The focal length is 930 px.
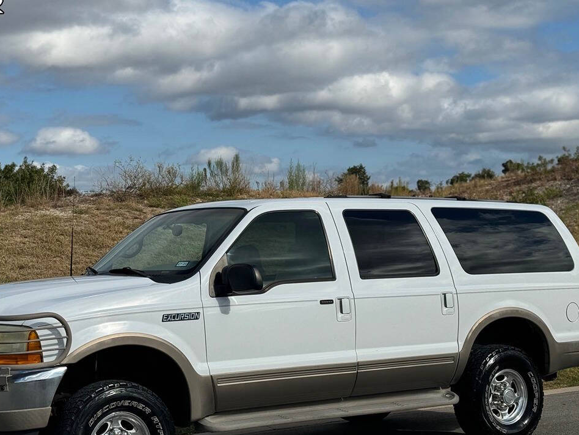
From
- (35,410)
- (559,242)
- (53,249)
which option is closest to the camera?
(35,410)

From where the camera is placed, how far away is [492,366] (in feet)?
26.7

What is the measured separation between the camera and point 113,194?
71.6 ft

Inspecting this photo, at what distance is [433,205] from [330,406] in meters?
2.18

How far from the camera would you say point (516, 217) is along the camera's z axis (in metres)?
8.84

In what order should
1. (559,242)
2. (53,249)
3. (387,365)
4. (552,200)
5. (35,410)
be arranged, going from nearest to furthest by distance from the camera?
(35,410) → (387,365) → (559,242) → (53,249) → (552,200)

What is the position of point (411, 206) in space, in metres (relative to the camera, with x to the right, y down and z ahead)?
(1.08, -0.10, 8.33)

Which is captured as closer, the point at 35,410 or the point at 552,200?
the point at 35,410

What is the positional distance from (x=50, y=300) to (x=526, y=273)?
14.6ft

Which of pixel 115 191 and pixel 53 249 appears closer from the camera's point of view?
pixel 53 249

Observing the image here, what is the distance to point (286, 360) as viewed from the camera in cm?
704

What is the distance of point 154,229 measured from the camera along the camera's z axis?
26.2ft

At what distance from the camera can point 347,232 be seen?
7.71 m

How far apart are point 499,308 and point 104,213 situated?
13373 millimetres

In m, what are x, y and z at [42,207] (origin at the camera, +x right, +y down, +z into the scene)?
(-5.51, -0.23, 20.61)

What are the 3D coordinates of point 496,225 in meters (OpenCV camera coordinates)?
(1.91, 0.07, 8.68)

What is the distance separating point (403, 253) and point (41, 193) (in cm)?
1508

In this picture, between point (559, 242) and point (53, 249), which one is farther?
point (53, 249)

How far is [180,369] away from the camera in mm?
6616

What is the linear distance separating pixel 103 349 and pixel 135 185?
16.0 metres

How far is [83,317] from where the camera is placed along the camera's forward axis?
6207mm

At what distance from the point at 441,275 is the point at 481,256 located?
0.58 m

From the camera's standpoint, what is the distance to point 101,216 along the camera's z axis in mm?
20011
